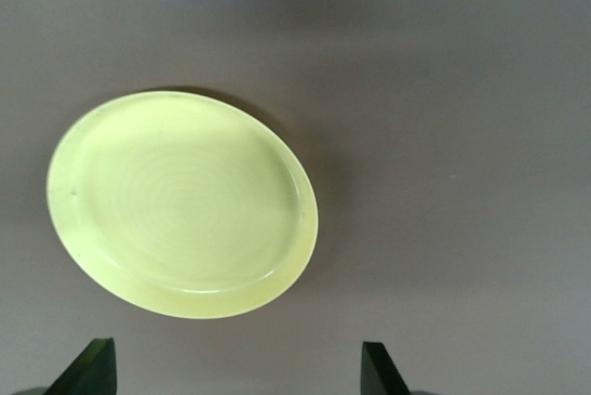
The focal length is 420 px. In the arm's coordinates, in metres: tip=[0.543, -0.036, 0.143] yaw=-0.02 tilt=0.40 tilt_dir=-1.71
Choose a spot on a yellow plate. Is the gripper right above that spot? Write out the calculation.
Yellow plate: pixel (182, 203)
Spot straight below the gripper: (262, 182)
Gap right in the picture ~ -0.059 m
Gap up in the picture ~ -0.019 m
Picture right, in the arm's axes = (cos(yaw), sin(yaw)) = (cos(-0.02), sin(-0.02)) = (1.000, -0.020)
Picture up, in the arm's axes = (-sin(yaw), cos(yaw)) = (0.020, 1.000)
Move = gap right * picture right + gap up * picture up = -0.059 * (1.000, -0.020) + (-0.019) * (0.020, 1.000) = (-0.059, -0.018) m
New position = tip + move = (0.543, -0.036) + (-0.059, -0.018) = (0.484, -0.054) m
Length of the move = sqrt((-0.059)**2 + (-0.018)**2) = 0.062 m
Lined up (within 0.02 m)? 0.062 >= 0.02, so no
